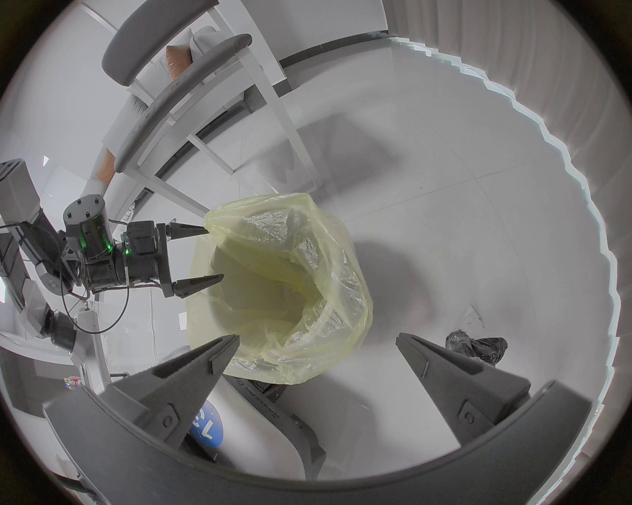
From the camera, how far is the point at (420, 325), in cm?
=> Roughly 33.3 cm
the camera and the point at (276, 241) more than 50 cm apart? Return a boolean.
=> False
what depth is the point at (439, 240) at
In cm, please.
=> Roughly 36.1 cm
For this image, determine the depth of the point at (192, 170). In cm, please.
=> Roughly 94.9 cm
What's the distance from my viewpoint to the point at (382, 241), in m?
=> Roughly 0.413 m
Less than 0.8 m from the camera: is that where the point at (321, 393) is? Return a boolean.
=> True
